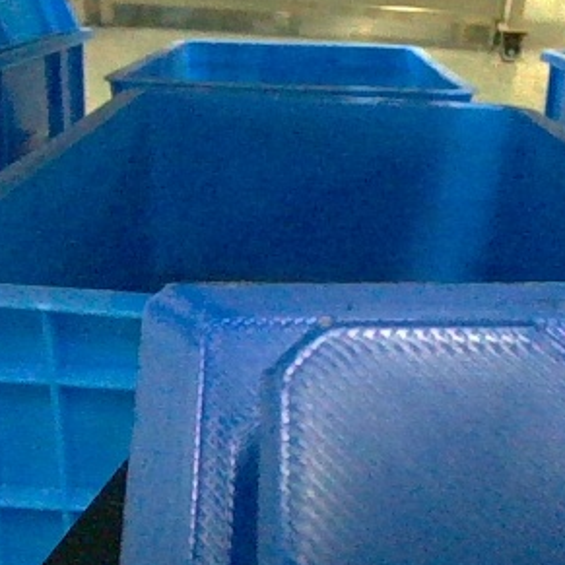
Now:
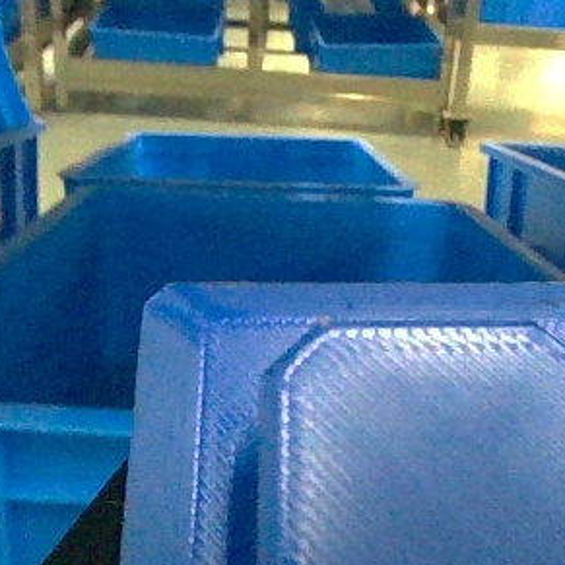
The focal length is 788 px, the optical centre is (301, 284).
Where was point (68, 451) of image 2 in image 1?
[122, 335]
